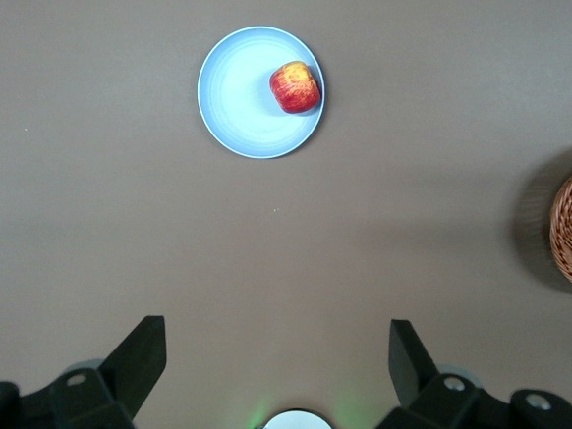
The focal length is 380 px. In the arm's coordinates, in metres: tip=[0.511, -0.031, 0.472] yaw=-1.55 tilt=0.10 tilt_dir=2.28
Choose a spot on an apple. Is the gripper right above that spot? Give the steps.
Apple: pixel (293, 84)
Spot straight below the gripper: (317, 191)
Gap right in the picture ≈ -0.029 m
Gap up in the picture ≈ 0.162 m
Picture right, in the arm's axes = (cos(yaw), sin(yaw)) = (cos(-1.55), sin(-1.55)) = (0.021, -1.000)
Picture up, in the arm's axes = (-sin(yaw), cos(yaw)) = (1.000, 0.021)
Move = gap right × picture right + gap up × picture up = -0.029 × (0.021, -1.000) + 0.162 × (1.000, 0.021) = (0.161, 0.032) m
New position = tip + move = (0.511, -0.031) + (0.161, 0.032) = (0.672, 0.001) m
Distance to move = √(0.161² + 0.032²) = 0.164 m
Lined up (within 0.02 m)? 0.164 ≥ 0.02, so no
